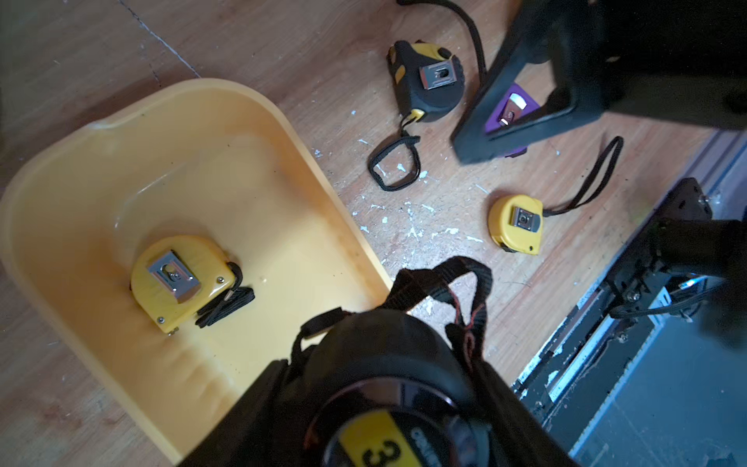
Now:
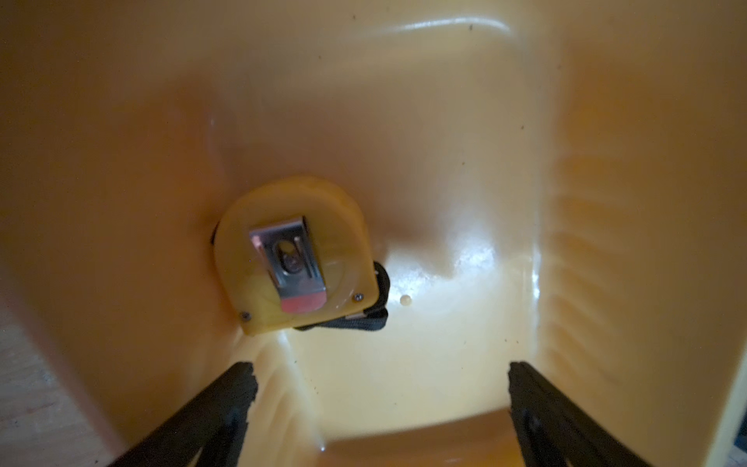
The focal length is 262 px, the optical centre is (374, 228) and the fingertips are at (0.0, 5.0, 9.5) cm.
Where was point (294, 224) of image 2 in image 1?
[167, 254]
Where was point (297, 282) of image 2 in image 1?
[181, 284]
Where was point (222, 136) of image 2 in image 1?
[119, 240]
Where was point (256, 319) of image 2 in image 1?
[167, 319]
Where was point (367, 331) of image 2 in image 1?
[246, 304]
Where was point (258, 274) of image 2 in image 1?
[159, 291]
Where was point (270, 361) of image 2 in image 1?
[192, 355]
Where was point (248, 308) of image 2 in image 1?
[160, 314]
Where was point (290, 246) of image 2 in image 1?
[171, 268]
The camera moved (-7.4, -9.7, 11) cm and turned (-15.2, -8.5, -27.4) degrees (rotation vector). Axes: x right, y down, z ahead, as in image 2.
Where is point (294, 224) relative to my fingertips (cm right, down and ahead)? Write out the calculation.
Same point in image 1: (167, 254)
Lens distortion: small
Corrected for the turn = (167, 254) rotated by (15.2, 8.5, 27.4) degrees = (240, 101)
Disparity in y = 101 − 224 = -123 px
Pixels from centre = 101 − 228 = -127 px
Depth = (focal length × move down − pixels from centre × move ahead) ÷ disparity = (262 × (-9.7) − (-127) × 11) ÷ (-123) = (-2541.4 − (-1397)) ÷ (-123) = -1144.4 ÷ (-123) = 9.3 cm
Right of the camera = (x − centre x) × depth ÷ focal length = (294 − 374) × 9.3 ÷ 262 = -2.8 cm
Down from the camera = (y − centre y) × depth ÷ focal length = (224 − 228) × 9.3 ÷ 262 = -0.1 cm
From the fingertips = (right, down, depth) − fingertips = (-2.8, -0.1, 9.3) − (0.0, 5.0, 9.5) = (-2.8, -5.1, -0.2) cm
Would the fingertips close on that exact spot? no
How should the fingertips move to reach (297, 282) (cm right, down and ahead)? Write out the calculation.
Same point in image 1: (181, 284)
Lens distortion: small
Corrected for the turn = (181, 284) rotated by (15.2, 8.5, 27.4) degrees = (243, 135)
Disparity in y = 135 − 282 = -147 px
Pixels from centre = 135 − 228 = -93 px
Depth = (focal length × move down − pixels from centre × move ahead) ÷ disparity = (262 × (-9.7) − (-93) × 11) ÷ (-147) = (-2541.4 − (-1023)) ÷ (-147) = -1518.4 ÷ (-147) = 10.3 cm
Right of the camera = (x − centre x) × depth ÷ focal length = (297 − 374) × 10.3 ÷ 262 = -3.0 cm
Down from the camera = (y − centre y) × depth ÷ focal length = (282 − 228) × 10.3 ÷ 262 = 2.1 cm
From the fingertips = (right, down, depth) − fingertips = (-3.0, 2.1, 10.3) − (0.0, 5.0, 9.5) = (-3.0, -2.9, 0.8) cm
Would the fingertips close on that exact spot? no
